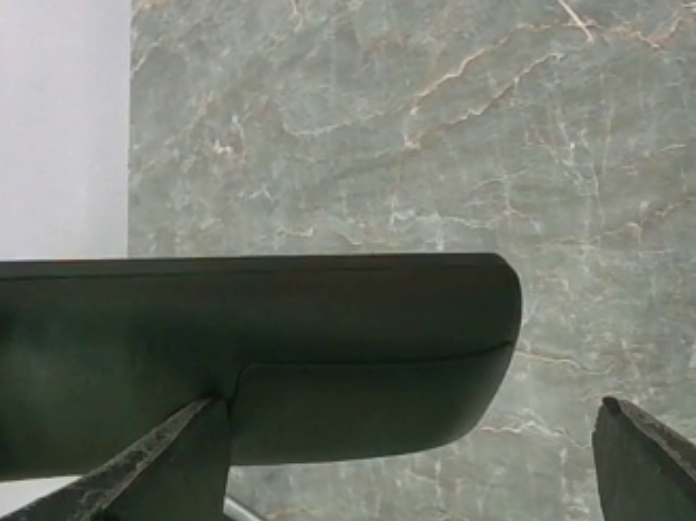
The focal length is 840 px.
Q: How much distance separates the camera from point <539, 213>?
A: 0.347 metres
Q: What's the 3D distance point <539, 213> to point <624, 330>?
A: 0.062 metres
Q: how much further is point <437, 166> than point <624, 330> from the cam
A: 0.075 metres
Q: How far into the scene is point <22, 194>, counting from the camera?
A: 0.657 metres
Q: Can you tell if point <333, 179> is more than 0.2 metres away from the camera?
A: yep
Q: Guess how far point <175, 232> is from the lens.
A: 0.589 metres
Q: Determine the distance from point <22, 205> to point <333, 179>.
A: 0.316 metres
